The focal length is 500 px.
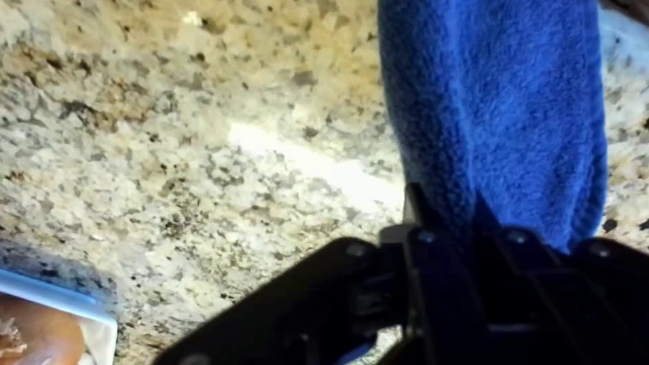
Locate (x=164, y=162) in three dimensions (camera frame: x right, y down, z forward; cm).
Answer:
(-10.3, -1.3, 32.9)

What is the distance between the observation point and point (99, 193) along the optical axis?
1.177 ft

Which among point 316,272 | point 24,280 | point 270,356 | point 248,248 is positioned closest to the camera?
point 270,356

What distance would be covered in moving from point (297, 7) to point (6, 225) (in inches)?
11.89

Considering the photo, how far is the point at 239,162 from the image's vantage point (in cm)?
31.9

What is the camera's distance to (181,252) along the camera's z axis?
392 millimetres

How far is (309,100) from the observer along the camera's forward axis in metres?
0.28

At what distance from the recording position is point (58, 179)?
355mm

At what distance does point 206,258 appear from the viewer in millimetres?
391

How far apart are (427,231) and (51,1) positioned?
0.780ft

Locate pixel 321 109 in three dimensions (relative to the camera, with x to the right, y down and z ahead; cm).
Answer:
(-0.2, -4.1, 28.2)

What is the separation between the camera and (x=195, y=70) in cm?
27.8

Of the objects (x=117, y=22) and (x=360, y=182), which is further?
(x=360, y=182)

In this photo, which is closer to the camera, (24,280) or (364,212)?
(364,212)

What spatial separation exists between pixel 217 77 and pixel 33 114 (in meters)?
0.13

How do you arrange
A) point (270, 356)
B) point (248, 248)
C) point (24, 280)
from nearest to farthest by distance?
point (270, 356), point (248, 248), point (24, 280)

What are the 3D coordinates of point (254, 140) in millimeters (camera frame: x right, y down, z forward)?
(-42, -25, 305)

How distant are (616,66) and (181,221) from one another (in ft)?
0.96

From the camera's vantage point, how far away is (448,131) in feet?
0.49

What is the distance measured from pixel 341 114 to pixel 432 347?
21.2cm

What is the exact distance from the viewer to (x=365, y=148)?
0.972 ft

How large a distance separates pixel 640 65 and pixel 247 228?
0.859ft

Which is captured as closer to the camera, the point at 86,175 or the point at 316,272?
the point at 316,272
